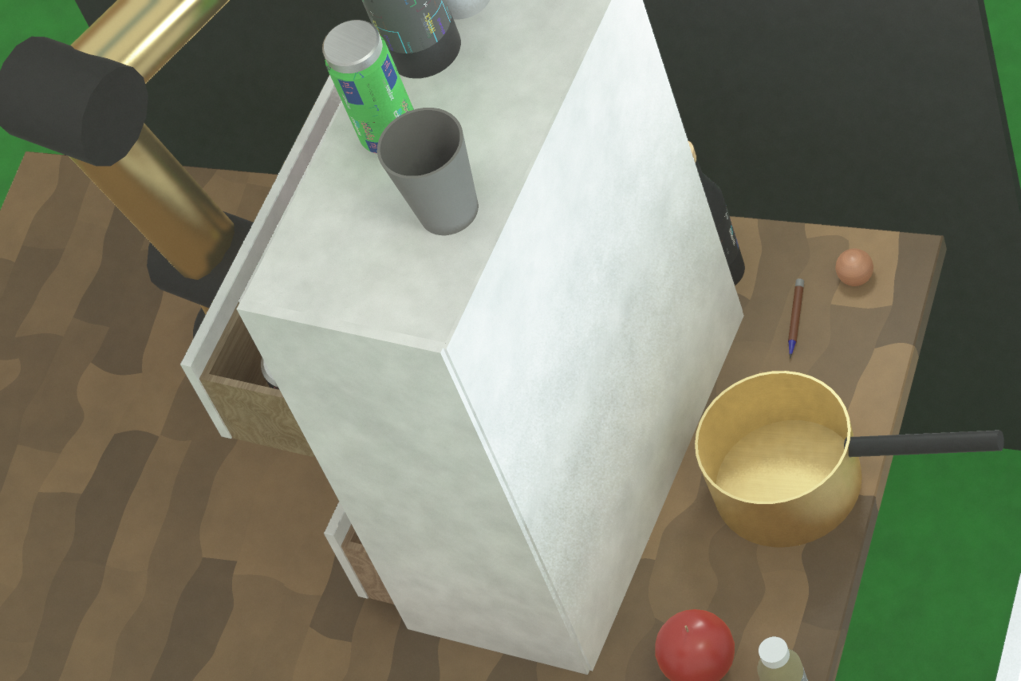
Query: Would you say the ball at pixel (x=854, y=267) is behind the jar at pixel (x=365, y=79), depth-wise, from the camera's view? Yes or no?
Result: yes
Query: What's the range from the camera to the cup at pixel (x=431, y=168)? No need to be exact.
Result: 11 feet
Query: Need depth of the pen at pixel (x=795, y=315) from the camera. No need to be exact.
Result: 12 feet
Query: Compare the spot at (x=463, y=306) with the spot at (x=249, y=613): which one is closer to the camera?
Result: the spot at (x=463, y=306)
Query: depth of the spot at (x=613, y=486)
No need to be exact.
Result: 12 feet
